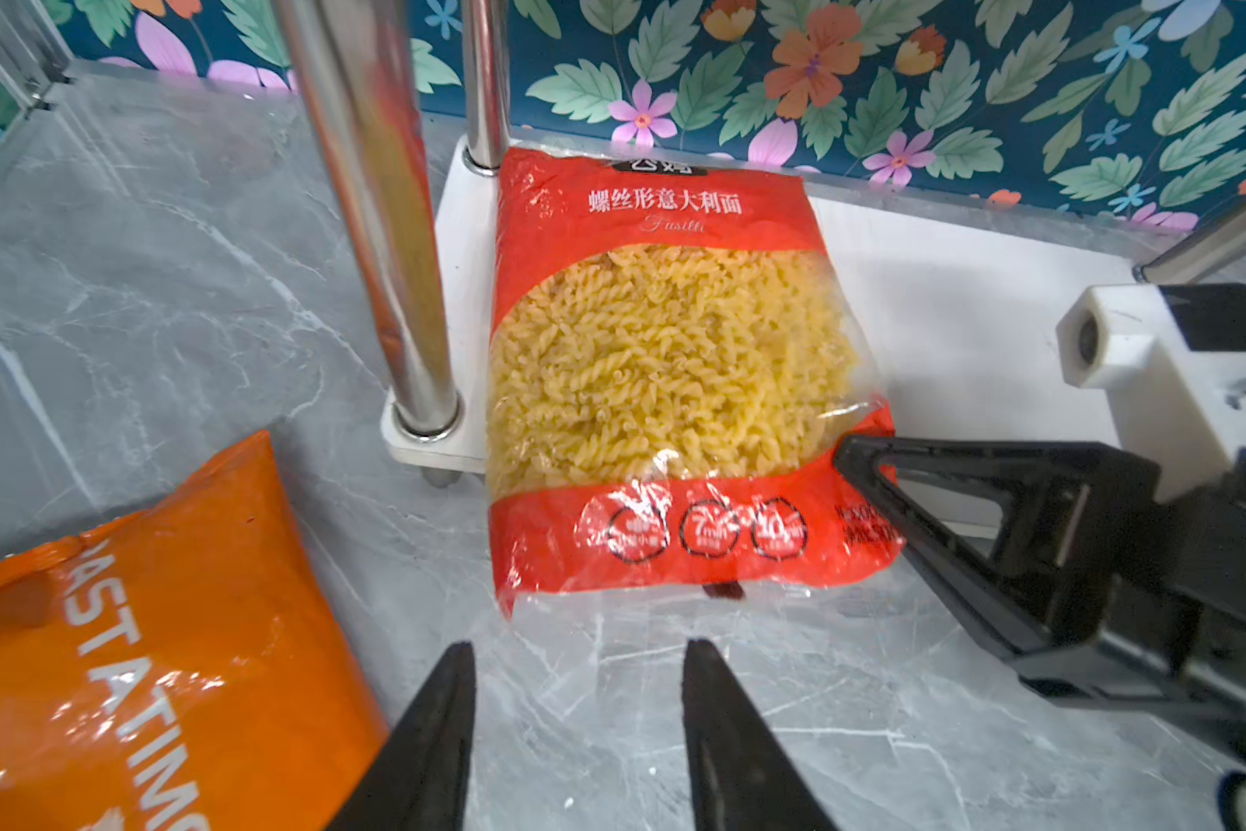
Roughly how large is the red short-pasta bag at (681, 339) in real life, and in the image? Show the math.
Actual size: about 19.2 cm
Endpoints: (670, 162), (697, 583)
Apparent size = sqrt((697 - 670)^2 + (583 - 162)^2) = 422 px
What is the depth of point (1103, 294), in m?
0.195
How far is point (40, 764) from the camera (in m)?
0.166
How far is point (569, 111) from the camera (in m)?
0.449
